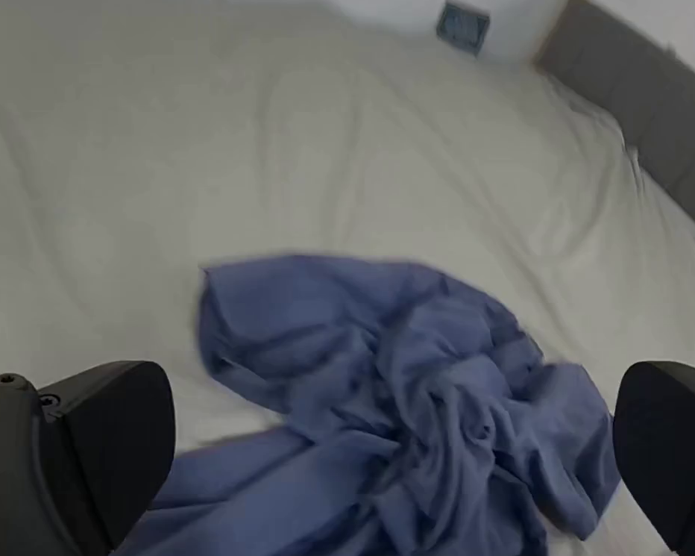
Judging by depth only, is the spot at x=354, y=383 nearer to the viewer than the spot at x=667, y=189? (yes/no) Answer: yes
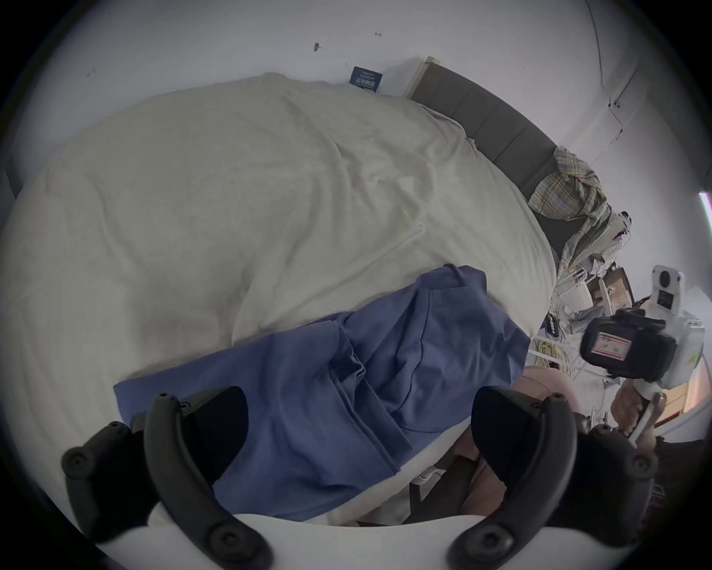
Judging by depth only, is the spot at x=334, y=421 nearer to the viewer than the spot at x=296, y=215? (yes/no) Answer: yes
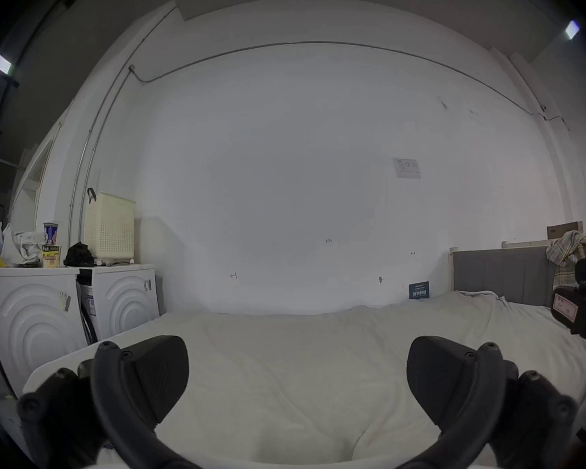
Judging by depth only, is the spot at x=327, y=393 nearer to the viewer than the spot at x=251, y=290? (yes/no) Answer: yes
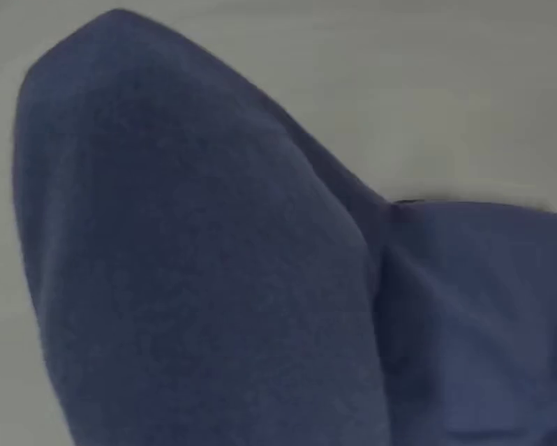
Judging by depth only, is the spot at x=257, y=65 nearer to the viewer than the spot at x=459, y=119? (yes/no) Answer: no
